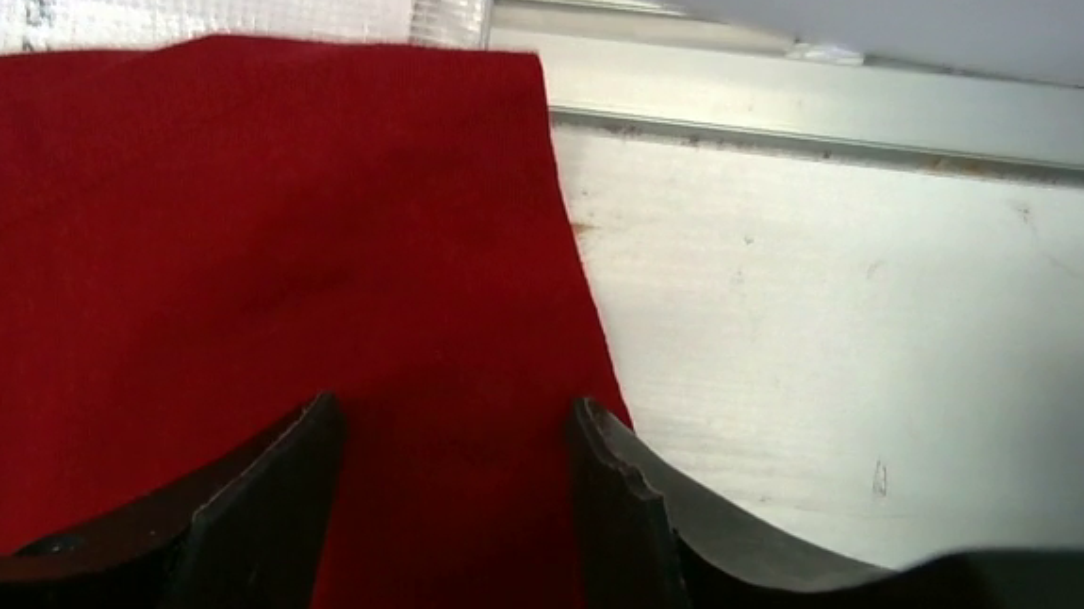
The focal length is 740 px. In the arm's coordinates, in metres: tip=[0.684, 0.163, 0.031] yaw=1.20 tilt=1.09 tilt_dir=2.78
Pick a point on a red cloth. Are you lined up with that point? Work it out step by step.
Red cloth: at (146, 247)
Where the gripper would land if lowered vertically: (451, 415)
Offset right in the picture ~ -0.064 m
Offset up in the picture ~ 0.035 m
Picture right, in the arm's axes = (cos(yaw), sin(yaw)) = (cos(1.20), sin(1.20)) = (0.362, 0.932)
Picture up, in the arm's axes = (-sin(yaw), cos(yaw)) = (-0.932, 0.362)
Move = offset right * picture right + offset up * picture up = -0.064 * (0.362, 0.932) + 0.035 * (-0.932, 0.362) = (-0.056, -0.047) m
New position = tip + move = (0.684, 0.163) + (-0.056, -0.047) = (0.628, 0.116) m
Distance to move = sqrt((-0.056)**2 + (-0.047)**2) = 0.073 m
Lined up (within 0.02 m)? 0.073 >= 0.02, so no
